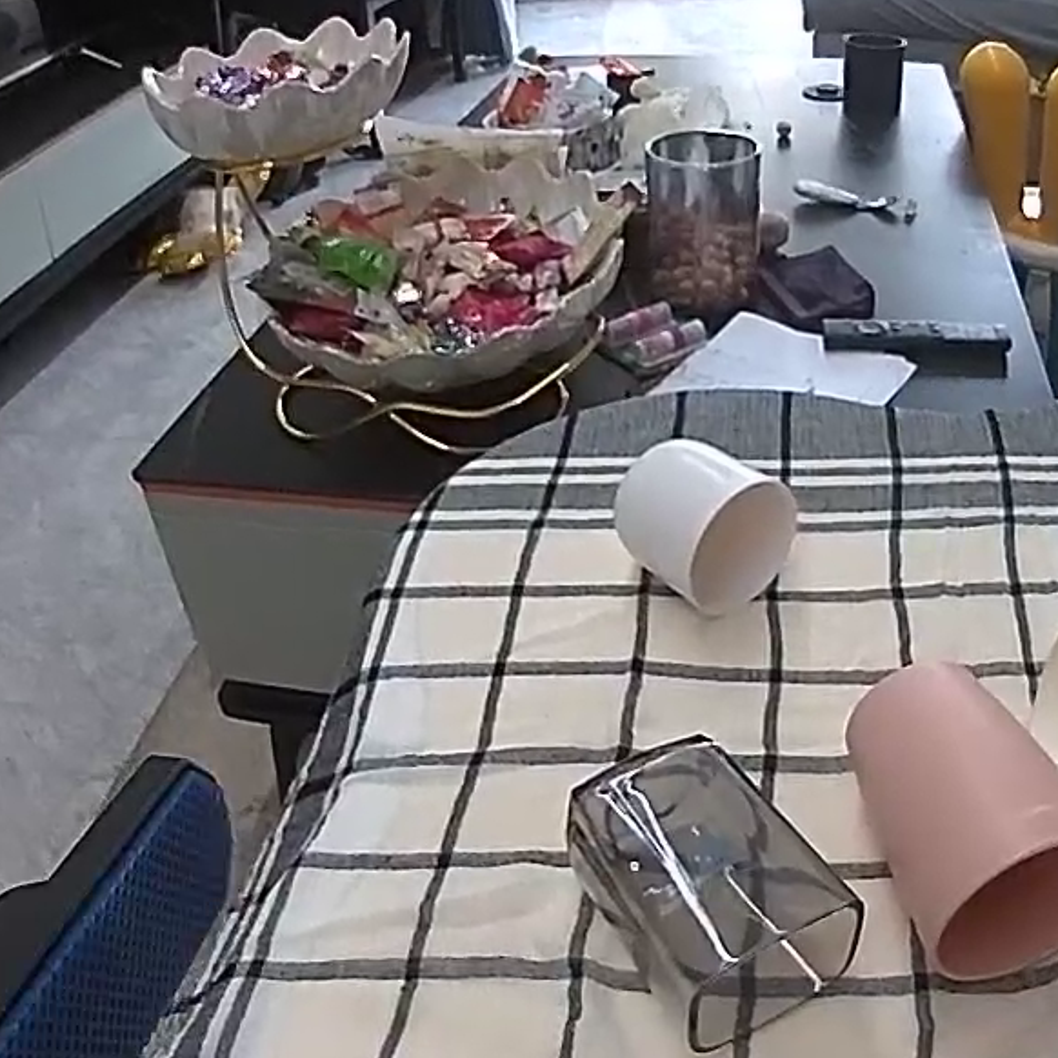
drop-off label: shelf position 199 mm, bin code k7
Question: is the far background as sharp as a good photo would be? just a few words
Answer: no, it's a bit soft

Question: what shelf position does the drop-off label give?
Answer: the label gives a shelf position of 199 mm.

Question: the white cup seen at (706,520), width
Tell me briefly.
Answer: Probably around 8.6 cm.

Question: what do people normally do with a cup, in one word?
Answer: drink

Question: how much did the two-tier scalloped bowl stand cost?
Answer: i can't tell its price from a photo.

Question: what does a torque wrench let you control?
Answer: it lets you control how tightly a bolt or nut is turned.

